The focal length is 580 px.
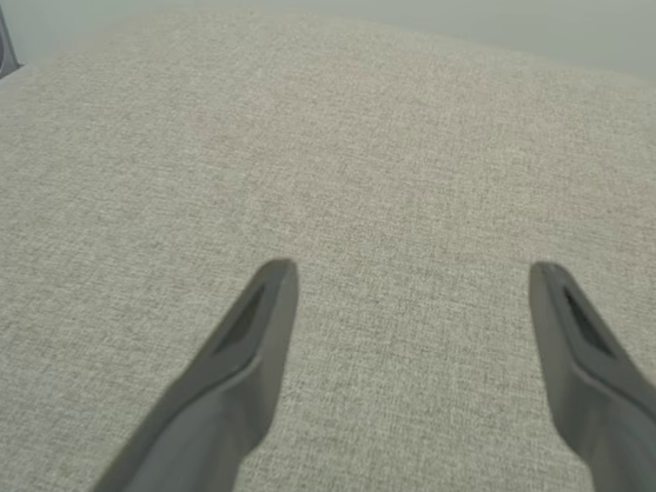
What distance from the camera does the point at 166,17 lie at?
431 millimetres

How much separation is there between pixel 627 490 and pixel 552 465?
116 mm

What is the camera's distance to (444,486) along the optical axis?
164mm

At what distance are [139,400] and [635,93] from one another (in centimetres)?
35.3

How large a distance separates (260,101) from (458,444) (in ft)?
0.71

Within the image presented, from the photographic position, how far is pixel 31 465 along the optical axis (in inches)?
6.79

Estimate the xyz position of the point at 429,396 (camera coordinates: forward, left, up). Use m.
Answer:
(0.184, -0.033, -0.049)

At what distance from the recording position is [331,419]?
7.07 inches

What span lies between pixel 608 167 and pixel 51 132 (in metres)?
0.28

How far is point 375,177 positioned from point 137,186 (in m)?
0.10

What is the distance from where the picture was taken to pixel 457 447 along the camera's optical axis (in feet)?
0.56

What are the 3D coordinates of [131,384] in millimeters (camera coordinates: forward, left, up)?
(189, 62, -44)

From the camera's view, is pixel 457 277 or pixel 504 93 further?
pixel 504 93

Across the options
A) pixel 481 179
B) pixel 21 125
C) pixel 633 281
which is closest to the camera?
pixel 633 281

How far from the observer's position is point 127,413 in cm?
18.2

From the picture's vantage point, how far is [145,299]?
214mm

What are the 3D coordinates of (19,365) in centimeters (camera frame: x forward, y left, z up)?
(19.5, 9.9, -3.8)

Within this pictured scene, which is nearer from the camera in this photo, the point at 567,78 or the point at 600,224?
the point at 600,224

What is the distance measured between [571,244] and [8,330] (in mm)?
215

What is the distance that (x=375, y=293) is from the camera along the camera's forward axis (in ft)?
0.70

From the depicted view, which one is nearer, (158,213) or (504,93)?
(158,213)

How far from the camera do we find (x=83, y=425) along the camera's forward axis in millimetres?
180

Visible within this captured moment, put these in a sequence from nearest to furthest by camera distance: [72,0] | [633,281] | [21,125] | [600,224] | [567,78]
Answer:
1. [633,281]
2. [600,224]
3. [21,125]
4. [567,78]
5. [72,0]
